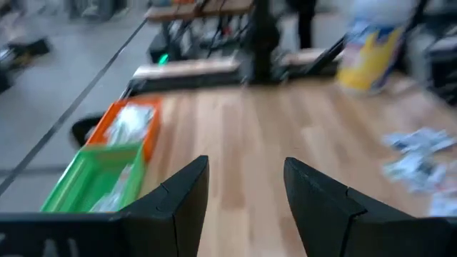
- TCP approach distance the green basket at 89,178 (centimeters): 24.8
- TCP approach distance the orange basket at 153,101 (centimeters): 40.2
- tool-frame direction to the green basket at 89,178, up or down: down
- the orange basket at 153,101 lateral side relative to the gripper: left
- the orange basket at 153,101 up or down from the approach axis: down
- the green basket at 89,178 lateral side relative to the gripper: left
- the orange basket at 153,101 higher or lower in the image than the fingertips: higher
